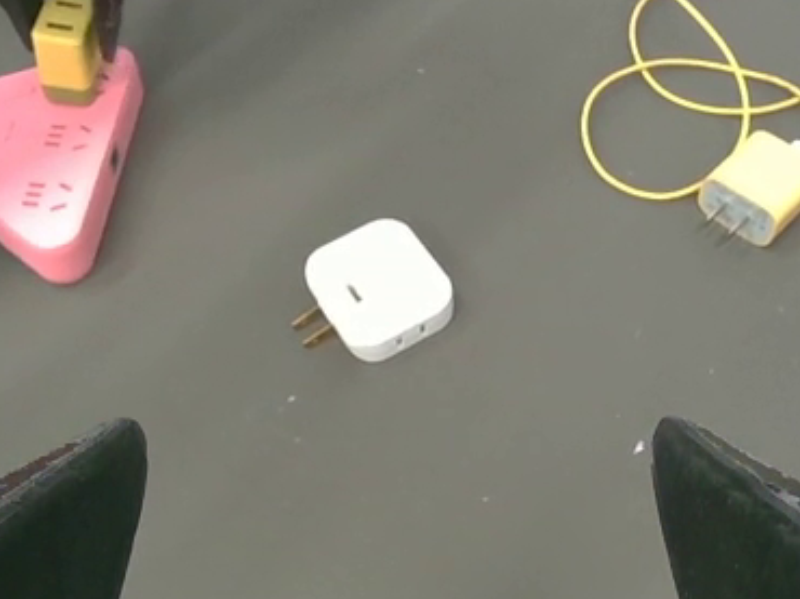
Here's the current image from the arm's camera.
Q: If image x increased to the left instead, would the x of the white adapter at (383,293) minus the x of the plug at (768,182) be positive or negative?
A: positive
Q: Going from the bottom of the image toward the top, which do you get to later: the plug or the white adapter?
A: the plug
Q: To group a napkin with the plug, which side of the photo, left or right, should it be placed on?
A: right
